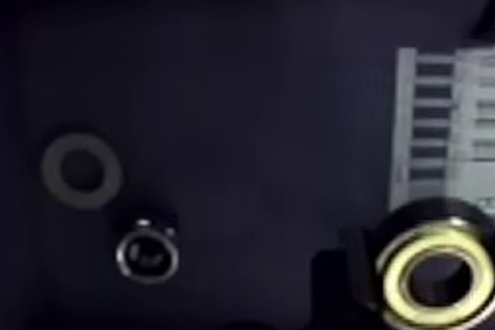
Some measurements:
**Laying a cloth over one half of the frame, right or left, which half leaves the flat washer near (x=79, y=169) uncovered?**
right

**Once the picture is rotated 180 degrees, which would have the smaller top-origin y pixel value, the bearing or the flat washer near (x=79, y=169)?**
the bearing

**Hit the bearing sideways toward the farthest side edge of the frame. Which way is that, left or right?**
left

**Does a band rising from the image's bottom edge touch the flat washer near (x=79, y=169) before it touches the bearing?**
no

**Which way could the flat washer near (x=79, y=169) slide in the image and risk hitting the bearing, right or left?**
right

